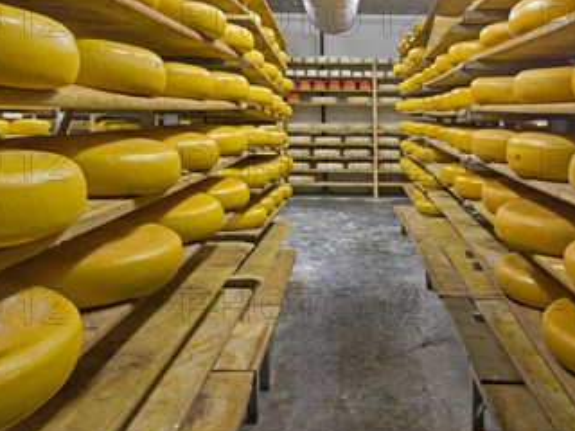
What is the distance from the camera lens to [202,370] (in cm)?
196

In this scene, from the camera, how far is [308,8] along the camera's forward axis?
661 cm

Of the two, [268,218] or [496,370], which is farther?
[268,218]

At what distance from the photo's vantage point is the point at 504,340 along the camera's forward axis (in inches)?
88.6

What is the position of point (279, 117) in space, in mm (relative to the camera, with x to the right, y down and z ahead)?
(-69, -1094, 6338)

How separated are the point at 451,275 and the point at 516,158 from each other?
5.05ft

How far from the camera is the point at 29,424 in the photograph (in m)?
1.44

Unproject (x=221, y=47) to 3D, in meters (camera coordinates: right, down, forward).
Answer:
(-0.30, -0.80, 2.74)

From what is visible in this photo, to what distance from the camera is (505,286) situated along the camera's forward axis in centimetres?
239

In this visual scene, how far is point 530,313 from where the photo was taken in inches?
86.6

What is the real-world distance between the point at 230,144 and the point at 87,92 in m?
1.70

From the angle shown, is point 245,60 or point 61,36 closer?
point 61,36

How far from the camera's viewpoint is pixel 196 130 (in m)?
2.97

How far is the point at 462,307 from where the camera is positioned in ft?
10.2

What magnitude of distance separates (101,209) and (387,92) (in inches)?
329

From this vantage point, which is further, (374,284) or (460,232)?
(374,284)

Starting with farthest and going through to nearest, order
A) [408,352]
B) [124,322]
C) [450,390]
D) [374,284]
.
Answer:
[374,284] → [408,352] → [450,390] → [124,322]

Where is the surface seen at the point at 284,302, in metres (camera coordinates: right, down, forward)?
(-0.01, 0.63, 4.12)

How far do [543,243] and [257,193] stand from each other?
9.19 ft

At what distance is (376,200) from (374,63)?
2.24 meters

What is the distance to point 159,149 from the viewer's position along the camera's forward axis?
186 centimetres

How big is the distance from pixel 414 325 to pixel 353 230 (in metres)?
3.05

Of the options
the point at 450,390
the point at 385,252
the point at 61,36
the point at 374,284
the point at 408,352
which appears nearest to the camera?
the point at 61,36
